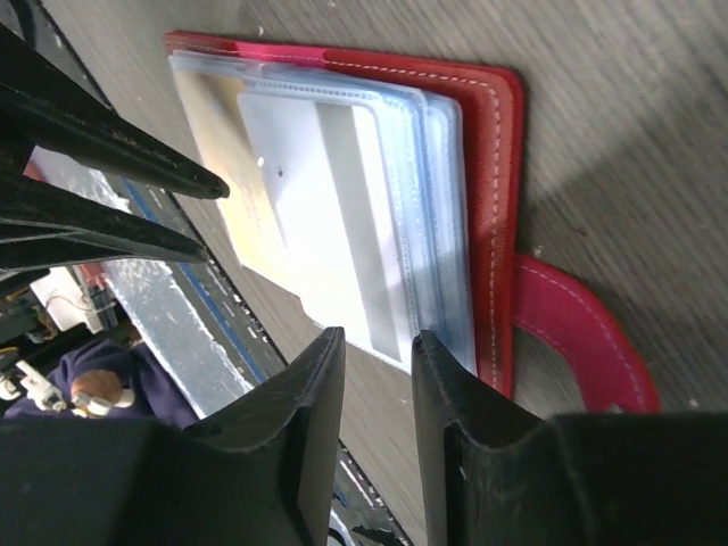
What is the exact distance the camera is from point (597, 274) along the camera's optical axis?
0.100 metres

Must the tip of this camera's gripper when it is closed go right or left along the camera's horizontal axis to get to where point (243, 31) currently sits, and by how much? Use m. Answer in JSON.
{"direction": "left", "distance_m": 0.041}

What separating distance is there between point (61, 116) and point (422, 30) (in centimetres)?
10.6

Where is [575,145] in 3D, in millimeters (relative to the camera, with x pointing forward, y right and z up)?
(90, 39, 24)

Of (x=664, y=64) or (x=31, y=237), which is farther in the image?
(x=31, y=237)

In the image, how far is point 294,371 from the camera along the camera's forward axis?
10.6 centimetres

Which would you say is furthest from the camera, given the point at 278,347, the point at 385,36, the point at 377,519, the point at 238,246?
the point at 377,519

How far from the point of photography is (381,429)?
239mm

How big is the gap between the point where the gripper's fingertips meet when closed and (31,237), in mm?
113

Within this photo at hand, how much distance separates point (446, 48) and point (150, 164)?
0.102m

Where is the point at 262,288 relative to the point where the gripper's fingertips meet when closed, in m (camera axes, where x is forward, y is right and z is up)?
(0.114, -0.057, 0.012)

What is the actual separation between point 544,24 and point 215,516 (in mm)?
88

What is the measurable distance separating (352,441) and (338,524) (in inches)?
6.07

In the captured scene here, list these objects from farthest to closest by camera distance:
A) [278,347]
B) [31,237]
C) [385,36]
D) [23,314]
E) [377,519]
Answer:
[23,314], [377,519], [278,347], [31,237], [385,36]

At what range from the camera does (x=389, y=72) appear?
11.2cm

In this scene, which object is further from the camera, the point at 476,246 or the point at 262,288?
the point at 262,288

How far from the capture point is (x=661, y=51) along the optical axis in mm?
72

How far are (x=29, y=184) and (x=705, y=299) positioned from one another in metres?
0.165

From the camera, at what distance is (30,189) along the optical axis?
13.8cm

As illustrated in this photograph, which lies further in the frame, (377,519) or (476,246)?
(377,519)

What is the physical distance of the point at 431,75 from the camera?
103 millimetres

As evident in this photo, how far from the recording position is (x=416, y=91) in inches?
3.99

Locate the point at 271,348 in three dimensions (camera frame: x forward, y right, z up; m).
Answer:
(0.308, -0.057, -0.047)

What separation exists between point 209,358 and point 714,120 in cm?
44.1

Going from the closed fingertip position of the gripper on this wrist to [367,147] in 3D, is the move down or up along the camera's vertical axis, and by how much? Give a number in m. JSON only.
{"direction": "up", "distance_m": 0.050}

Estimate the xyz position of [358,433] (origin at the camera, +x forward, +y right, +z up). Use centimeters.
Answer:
(26.8, -0.2, -8.8)

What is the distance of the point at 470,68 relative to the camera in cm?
9.5
